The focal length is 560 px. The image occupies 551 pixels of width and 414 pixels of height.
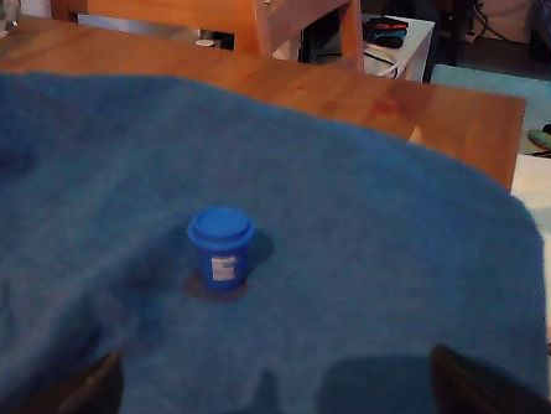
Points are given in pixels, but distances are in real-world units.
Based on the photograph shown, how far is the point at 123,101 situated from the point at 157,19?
415 mm

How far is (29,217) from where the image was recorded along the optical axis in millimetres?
355

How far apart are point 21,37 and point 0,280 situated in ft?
1.529

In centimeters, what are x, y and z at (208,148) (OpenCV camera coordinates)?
(-5.0, -4.4, 41.6)

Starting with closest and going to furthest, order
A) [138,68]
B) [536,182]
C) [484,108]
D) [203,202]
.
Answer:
1. [203,202]
2. [484,108]
3. [138,68]
4. [536,182]

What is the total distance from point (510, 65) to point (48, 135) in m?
2.618

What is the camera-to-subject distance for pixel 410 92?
0.573m

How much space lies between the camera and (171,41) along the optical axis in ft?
2.245

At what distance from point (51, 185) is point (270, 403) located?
233 mm

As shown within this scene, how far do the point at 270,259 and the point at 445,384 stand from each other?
21.6 centimetres

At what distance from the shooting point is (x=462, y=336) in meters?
0.278

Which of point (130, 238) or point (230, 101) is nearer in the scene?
point (130, 238)

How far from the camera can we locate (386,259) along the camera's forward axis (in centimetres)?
31.7

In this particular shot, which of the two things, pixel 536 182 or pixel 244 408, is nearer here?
pixel 244 408

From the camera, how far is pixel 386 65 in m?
1.597

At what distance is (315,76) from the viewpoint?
0.605 m

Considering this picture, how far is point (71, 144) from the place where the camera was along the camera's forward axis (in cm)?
42.6

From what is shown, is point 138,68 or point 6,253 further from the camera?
point 138,68

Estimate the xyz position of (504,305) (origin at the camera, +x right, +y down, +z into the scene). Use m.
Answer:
(0.120, 0.052, 0.297)

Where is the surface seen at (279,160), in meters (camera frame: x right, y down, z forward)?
(0.003, -0.033, 0.398)

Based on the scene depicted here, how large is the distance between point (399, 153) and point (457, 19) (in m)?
2.464

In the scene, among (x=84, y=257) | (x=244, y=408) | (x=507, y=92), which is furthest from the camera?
(x=507, y=92)

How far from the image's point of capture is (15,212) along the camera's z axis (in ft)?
1.183
